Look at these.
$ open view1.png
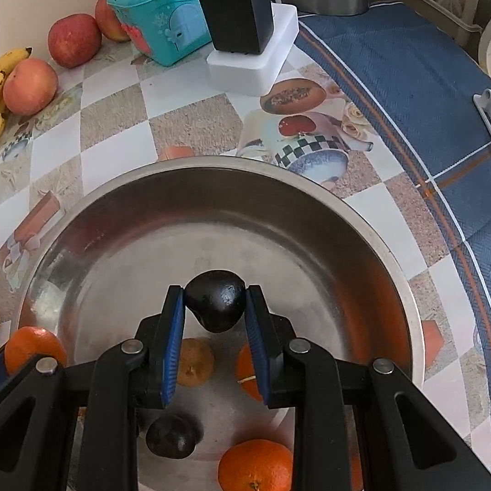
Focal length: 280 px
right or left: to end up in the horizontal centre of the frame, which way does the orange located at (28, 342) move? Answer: right
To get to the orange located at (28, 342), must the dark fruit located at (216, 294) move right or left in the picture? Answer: left
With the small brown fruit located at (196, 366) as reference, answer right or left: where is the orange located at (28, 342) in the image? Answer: left
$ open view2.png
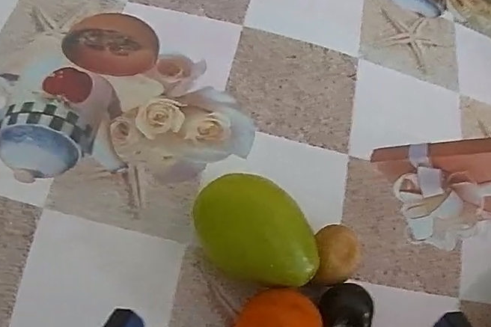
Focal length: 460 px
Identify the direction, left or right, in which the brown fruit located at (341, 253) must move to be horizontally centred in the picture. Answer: left
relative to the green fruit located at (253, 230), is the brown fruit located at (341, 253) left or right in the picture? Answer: right
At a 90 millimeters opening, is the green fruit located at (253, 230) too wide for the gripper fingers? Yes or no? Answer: no
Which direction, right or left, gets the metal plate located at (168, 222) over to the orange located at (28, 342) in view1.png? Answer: left
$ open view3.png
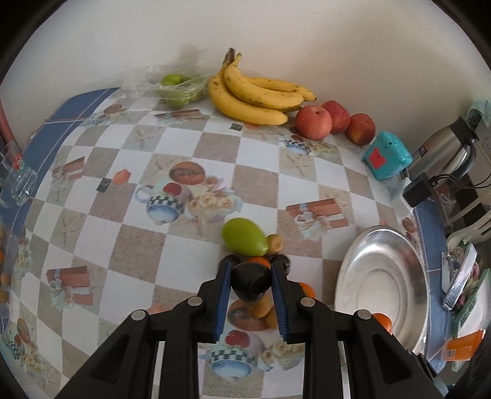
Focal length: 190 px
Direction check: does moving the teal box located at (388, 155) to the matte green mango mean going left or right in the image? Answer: left
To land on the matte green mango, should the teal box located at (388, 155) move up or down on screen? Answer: down
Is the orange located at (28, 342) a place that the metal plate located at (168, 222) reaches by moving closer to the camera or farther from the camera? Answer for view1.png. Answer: closer
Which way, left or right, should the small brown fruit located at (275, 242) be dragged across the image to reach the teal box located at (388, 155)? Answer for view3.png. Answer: right
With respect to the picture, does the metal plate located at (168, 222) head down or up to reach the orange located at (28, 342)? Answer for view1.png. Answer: down
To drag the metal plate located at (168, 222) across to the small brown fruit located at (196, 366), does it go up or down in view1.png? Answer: down
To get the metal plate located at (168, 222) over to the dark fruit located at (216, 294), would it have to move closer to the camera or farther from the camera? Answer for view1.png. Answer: closer
